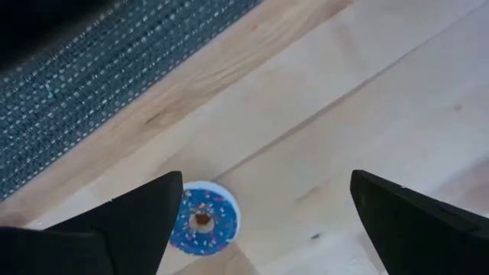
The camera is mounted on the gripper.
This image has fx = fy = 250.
in-plane offset from the tool axis to the blue sprinkled donut (inches; positive means right and down): -1.4, 2.0
the blue sprinkled donut distance to camera (inches): 6.1
